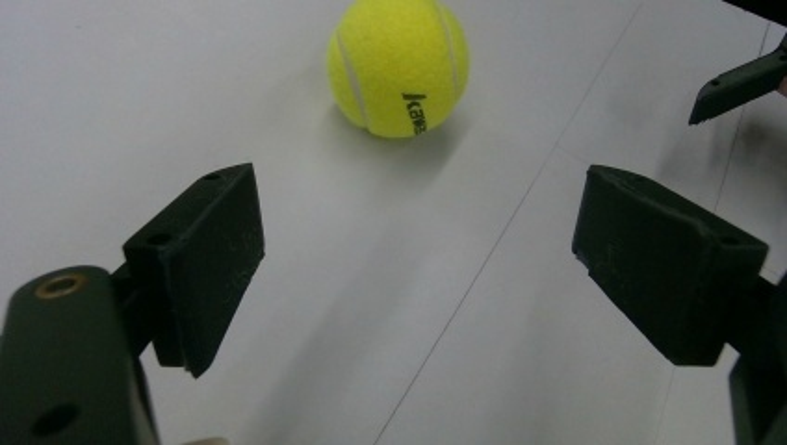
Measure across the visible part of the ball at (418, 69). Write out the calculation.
True span ≈ 6.3 cm
Edge pixels: (327, 69), (468, 69)
Span in the image = 468 - 327 = 141 px
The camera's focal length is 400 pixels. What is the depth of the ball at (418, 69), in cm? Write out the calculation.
Depth = focal length × true span / span in the image = 400 × 6.3 / 141 = 17.9 cm
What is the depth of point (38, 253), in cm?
15.8
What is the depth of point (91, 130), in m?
0.189
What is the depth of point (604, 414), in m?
0.158
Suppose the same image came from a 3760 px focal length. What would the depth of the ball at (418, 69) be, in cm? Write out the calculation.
Depth = focal length × true span / span in the image = 3760 × 6.3 / 141 = 168.0 cm
